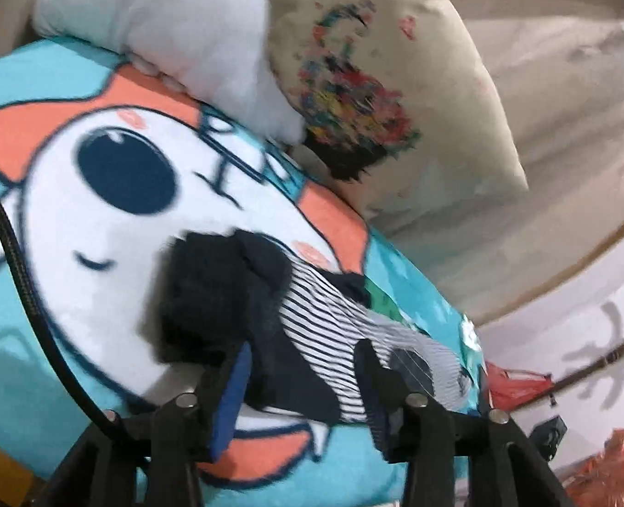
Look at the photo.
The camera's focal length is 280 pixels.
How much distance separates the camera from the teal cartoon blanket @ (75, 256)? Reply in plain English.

From the lens, the teal cartoon blanket @ (75, 256) is about 12.6 cm away.

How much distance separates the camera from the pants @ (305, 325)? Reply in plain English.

From the lens, the pants @ (305, 325) is about 22.1 cm away.

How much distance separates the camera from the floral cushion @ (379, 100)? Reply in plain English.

From the lens, the floral cushion @ (379, 100) is about 26.5 cm away.

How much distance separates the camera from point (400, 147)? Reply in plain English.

From the lens, point (400, 147) is about 30.3 cm away.

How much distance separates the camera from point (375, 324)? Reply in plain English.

From the lens, point (375, 324) is about 29.8 cm away.

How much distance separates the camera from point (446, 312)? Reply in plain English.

From the lens, point (446, 312) is about 56.8 cm away.

